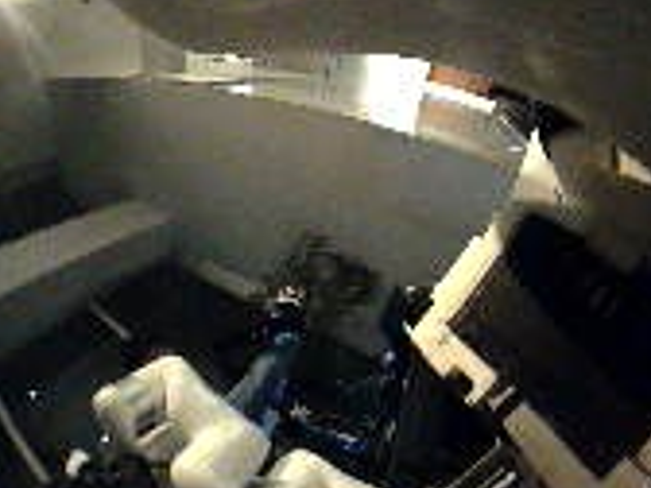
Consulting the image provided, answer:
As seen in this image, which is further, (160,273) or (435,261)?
(160,273)

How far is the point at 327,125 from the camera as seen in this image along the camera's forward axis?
199.2 centimetres

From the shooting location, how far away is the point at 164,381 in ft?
1.428

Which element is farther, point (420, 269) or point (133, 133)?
point (133, 133)

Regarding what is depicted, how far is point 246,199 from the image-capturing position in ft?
8.546

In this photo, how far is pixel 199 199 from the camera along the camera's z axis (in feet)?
9.435

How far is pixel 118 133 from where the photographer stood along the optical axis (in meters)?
3.016

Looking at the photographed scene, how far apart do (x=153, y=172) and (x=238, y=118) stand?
4.744 ft

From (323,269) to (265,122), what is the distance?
1.294m

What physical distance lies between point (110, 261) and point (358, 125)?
2.702 metres

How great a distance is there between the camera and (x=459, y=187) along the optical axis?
1.810 meters

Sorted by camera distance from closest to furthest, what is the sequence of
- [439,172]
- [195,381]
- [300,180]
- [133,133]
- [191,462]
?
[191,462] → [195,381] → [439,172] → [300,180] → [133,133]

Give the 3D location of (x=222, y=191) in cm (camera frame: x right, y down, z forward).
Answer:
(-97.1, -49.0, 269.1)

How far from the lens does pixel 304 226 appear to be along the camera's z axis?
2472 mm

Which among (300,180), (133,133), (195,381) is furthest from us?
(133,133)

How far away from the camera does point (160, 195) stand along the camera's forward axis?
3.117 m

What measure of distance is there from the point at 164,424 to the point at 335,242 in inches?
79.54

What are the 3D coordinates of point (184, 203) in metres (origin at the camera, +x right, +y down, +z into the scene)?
(-1.520, -0.434, 2.998)

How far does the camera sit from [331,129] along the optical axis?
199.6 centimetres

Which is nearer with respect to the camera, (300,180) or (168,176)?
(300,180)

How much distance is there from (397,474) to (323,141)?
6.584ft

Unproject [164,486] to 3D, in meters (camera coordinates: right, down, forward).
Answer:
(-0.254, 0.355, 0.324)

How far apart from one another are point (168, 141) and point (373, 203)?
7.086 feet
